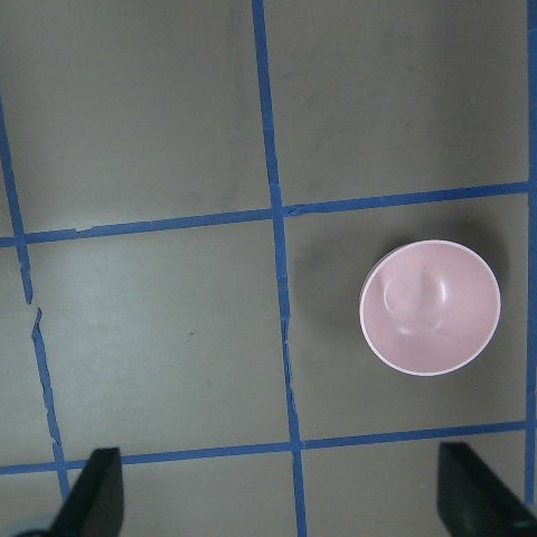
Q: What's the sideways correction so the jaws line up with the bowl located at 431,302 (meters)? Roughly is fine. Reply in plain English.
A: To be in line with the bowl located at 431,302, the fingertips should slide 0.17 meters to the right.
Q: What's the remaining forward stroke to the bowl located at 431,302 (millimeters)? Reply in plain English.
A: The remaining forward travel before the fingers are even with the bowl located at 431,302 is 333 millimeters.
